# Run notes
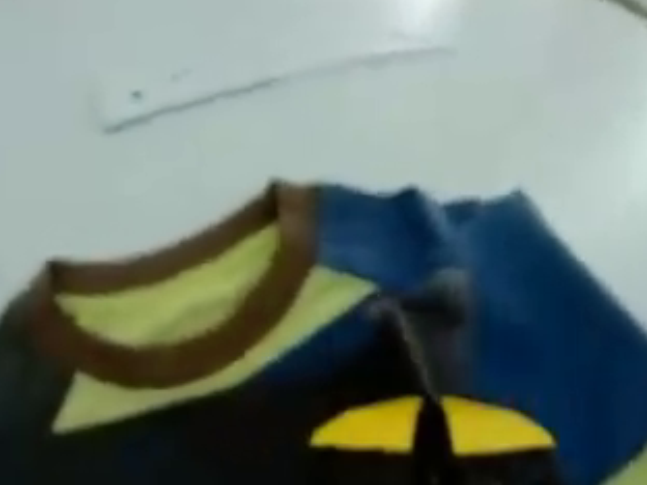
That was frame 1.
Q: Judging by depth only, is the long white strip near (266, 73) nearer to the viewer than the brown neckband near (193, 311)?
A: No.
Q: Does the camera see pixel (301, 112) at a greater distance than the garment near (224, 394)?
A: Yes.
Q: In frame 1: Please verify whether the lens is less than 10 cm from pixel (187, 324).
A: No.
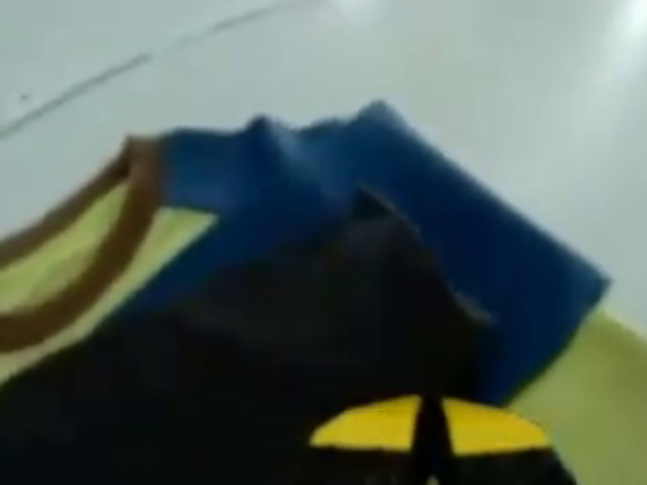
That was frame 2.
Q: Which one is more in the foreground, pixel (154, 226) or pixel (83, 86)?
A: Pixel (154, 226).
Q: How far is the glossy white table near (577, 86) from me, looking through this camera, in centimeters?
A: 25.2 cm.
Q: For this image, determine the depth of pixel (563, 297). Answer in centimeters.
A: 14.0 cm.
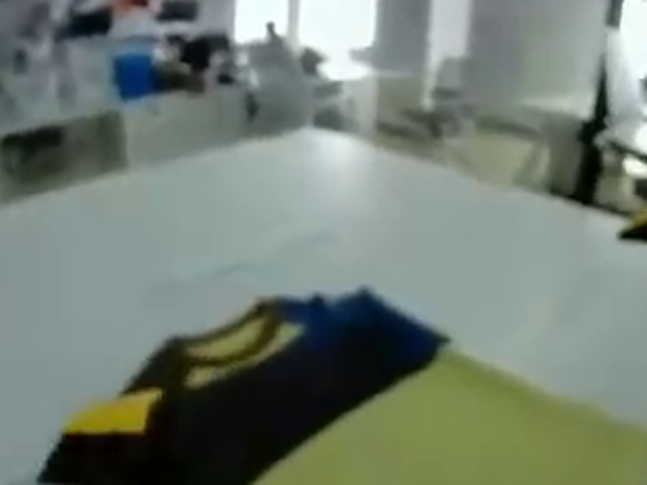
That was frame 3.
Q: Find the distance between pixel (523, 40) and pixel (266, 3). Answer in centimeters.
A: 359.3 cm.
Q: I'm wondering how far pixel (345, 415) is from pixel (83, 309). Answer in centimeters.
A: 37.1 cm.
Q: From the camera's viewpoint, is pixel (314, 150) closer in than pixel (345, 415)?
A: No.
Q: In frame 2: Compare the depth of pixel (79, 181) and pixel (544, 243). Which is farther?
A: Pixel (79, 181).
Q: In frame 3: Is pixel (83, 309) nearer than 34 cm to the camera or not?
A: No.
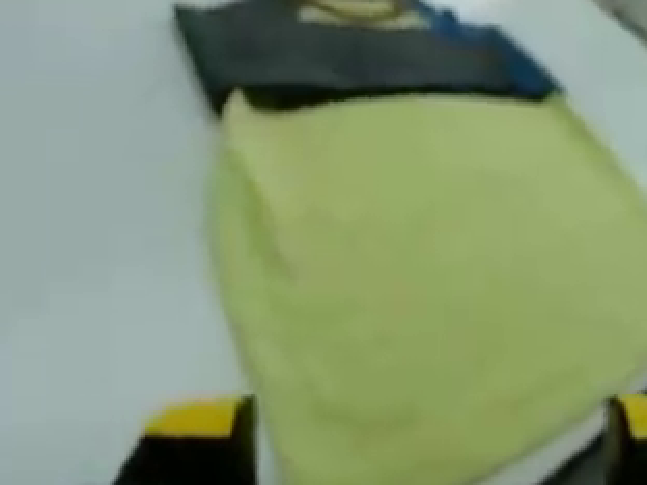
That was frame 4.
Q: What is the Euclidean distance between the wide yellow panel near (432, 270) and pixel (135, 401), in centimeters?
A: 16.1 cm.
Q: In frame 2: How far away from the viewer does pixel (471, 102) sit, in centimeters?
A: 23.6 cm.
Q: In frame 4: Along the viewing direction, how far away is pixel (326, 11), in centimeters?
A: 38.7 cm.
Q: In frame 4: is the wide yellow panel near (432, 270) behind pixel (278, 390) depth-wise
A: Yes.
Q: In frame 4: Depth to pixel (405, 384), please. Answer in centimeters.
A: 19.0 cm.
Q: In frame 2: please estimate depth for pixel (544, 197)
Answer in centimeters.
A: 18.8 cm.
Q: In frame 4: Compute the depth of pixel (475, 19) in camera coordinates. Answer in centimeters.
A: 47.5 cm.
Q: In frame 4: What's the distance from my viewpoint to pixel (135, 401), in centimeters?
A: 16.5 cm.
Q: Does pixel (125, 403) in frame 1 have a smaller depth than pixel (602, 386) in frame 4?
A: Yes.
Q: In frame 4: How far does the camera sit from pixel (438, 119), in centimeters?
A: 31.6 cm.
